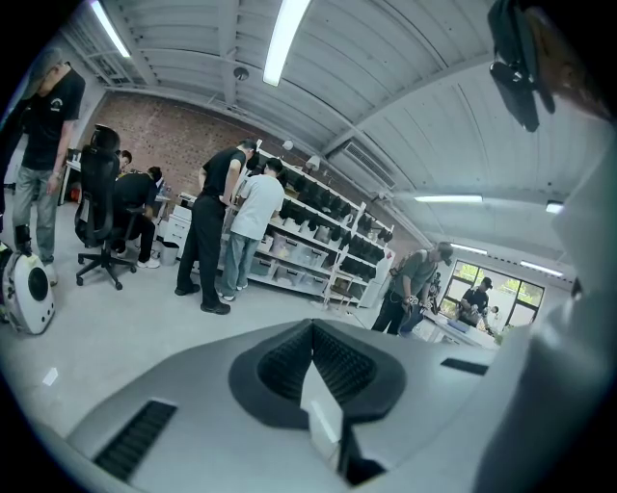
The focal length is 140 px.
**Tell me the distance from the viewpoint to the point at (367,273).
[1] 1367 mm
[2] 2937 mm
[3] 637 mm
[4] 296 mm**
2

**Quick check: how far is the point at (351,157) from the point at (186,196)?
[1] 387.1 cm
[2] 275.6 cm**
2

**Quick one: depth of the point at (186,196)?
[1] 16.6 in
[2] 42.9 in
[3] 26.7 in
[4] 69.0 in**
4

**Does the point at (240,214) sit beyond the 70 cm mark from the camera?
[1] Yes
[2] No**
1

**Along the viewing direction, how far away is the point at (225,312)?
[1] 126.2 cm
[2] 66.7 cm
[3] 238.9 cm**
1

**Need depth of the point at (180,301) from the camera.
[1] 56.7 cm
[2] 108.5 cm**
2

